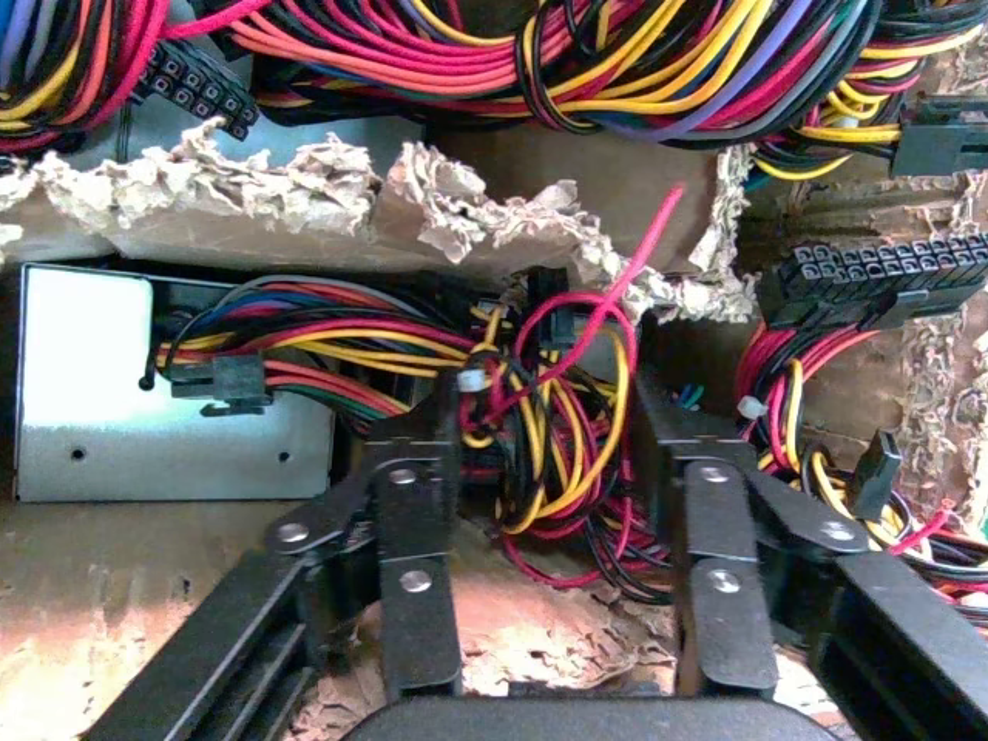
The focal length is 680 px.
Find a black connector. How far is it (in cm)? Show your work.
Pixel: (957, 127)
Edges: (954, 96), (954, 172)
Apparent size = 172 − 96 = 76 px
Actual size ≈ 1.4 cm
Distance = focal length × actual size ÷ apparent size = 680 × 1.4 ÷ 76 = 12.5 cm
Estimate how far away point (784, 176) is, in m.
0.168
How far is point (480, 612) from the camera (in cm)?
14.1
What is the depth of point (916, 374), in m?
0.171
